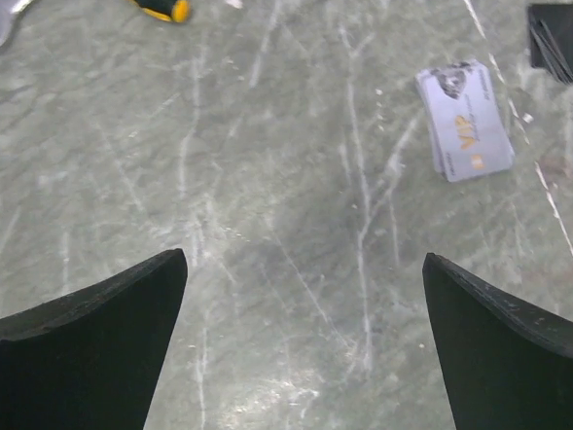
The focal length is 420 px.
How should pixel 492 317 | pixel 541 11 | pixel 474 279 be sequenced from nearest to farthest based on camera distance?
pixel 492 317, pixel 474 279, pixel 541 11

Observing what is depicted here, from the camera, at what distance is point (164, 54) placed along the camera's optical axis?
1.115 feet

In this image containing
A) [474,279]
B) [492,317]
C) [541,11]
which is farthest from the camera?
[541,11]

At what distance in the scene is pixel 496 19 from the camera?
1.102ft

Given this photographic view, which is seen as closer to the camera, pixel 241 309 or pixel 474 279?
pixel 474 279

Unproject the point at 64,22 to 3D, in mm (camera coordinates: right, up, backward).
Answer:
(-174, 151, -341)

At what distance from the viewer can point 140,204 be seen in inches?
13.37

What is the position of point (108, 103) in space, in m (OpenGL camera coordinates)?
(-0.139, 0.088, -0.340)

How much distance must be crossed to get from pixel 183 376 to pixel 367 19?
1.060 feet

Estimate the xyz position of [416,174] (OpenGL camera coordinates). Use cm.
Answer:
(10.7, 3.3, -33.6)

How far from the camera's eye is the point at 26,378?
74 mm

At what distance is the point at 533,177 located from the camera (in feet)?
1.098

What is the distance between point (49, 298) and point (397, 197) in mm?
285

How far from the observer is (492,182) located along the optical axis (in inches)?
13.20

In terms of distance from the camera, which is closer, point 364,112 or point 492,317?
point 492,317

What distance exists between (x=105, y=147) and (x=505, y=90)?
12.93 inches

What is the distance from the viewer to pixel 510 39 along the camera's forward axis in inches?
13.22

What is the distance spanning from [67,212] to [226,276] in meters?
0.133

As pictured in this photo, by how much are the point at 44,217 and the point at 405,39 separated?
32.1 centimetres

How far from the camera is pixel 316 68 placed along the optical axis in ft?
1.109

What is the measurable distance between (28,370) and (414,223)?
30.2 cm

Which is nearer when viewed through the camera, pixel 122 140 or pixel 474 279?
pixel 474 279

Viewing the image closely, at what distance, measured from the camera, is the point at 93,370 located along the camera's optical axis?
0.309ft
